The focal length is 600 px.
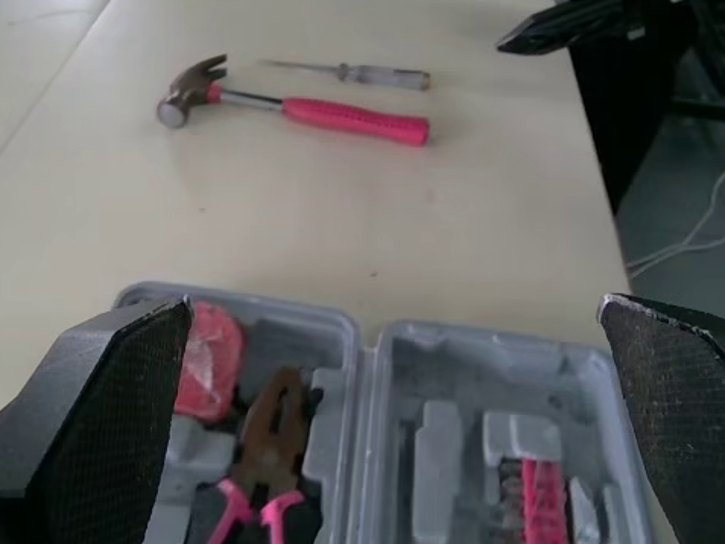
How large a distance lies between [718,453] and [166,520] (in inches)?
8.38

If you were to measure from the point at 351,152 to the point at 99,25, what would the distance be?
24.1cm

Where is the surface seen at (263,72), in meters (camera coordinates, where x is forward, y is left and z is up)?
(0.449, 0.075, 0.151)

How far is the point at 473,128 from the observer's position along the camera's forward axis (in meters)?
0.44

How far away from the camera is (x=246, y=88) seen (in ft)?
1.43

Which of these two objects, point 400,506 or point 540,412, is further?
point 540,412

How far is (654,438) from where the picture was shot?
8.8 cm

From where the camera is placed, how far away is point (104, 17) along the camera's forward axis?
1.555 ft

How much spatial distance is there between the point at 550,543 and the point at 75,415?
0.746ft

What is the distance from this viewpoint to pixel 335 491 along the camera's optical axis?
0.24m

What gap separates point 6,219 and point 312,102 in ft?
0.67

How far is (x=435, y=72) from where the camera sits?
0.47m

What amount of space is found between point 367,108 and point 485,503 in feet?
0.90

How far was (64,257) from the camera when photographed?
0.32 metres

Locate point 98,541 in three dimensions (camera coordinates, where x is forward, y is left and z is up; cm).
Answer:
(6.7, 3.0, -3.1)

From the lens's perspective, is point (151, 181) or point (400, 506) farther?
point (151, 181)

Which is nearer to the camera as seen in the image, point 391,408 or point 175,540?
point 175,540

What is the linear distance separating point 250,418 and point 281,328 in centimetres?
5.1

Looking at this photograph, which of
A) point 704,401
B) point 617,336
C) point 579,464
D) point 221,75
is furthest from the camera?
point 221,75

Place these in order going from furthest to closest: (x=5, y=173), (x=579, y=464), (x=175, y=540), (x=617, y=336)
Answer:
(x=5, y=173) > (x=579, y=464) > (x=175, y=540) > (x=617, y=336)

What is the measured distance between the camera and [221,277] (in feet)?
1.06

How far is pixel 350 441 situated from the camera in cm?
25.7

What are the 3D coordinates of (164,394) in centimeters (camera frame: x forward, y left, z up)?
(9.0, 3.0, -1.8)
